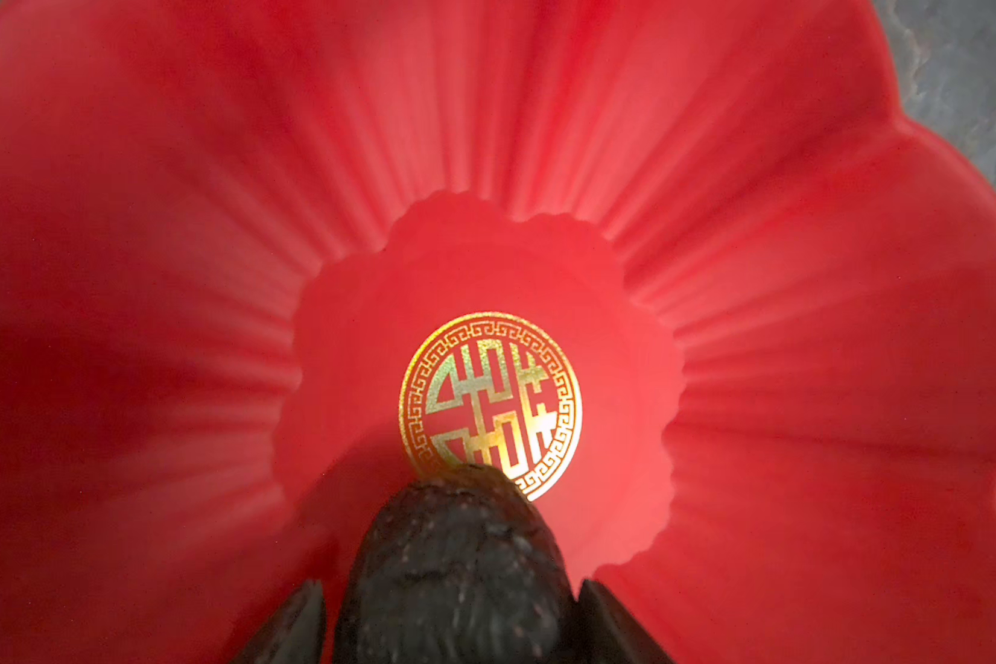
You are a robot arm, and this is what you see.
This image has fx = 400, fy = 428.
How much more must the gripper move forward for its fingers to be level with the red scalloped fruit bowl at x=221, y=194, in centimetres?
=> 5.3 cm in the pointing direction.
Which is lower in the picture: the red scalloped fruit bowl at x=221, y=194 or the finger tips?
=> The finger tips are lower in the picture.
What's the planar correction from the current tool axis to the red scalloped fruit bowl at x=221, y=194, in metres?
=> It's 0.059 m to the left and 0.078 m up in the gripper's frame.
